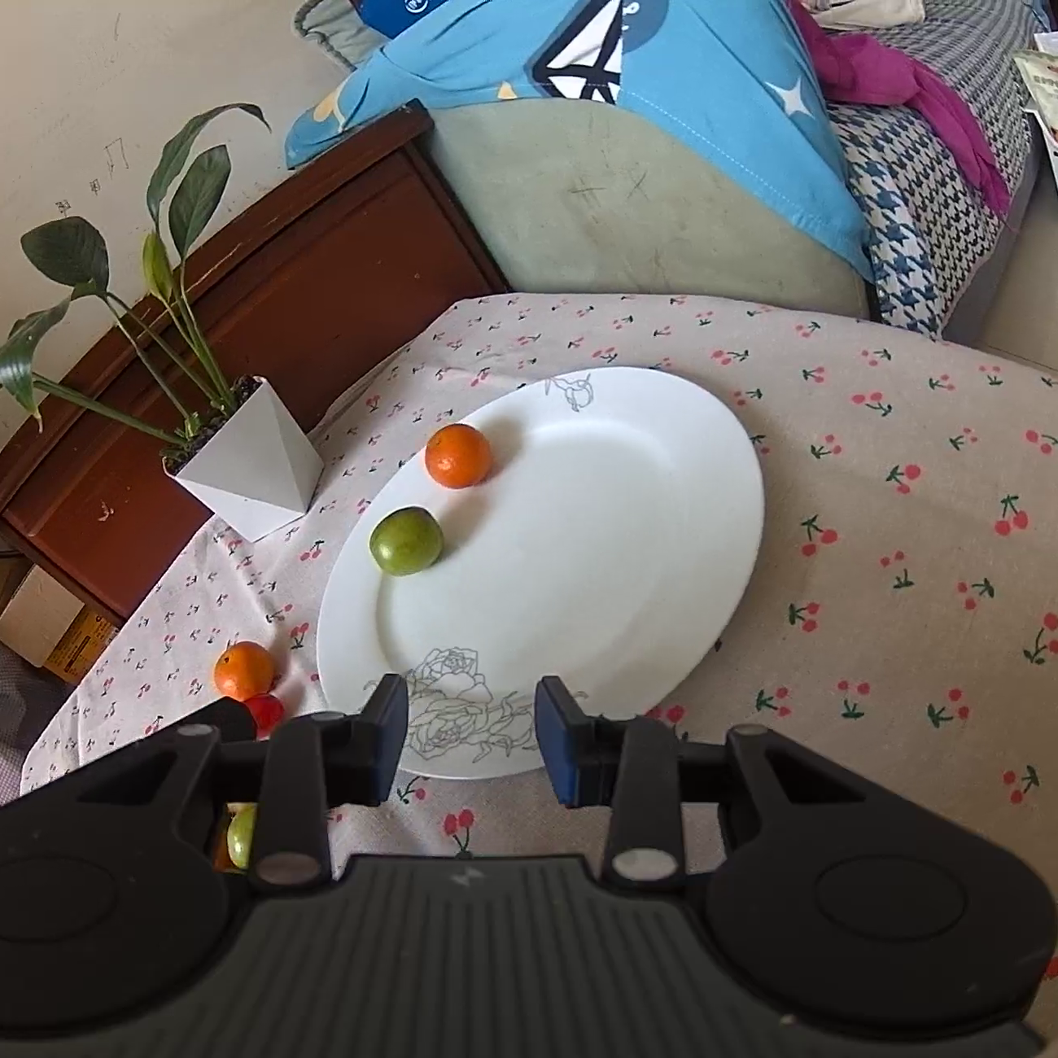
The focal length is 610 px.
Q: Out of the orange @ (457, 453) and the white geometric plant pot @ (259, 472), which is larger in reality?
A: white geometric plant pot
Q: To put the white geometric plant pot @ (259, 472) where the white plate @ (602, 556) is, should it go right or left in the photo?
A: right
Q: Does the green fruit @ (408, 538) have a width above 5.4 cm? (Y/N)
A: N.
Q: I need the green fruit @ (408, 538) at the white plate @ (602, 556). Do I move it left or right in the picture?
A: right
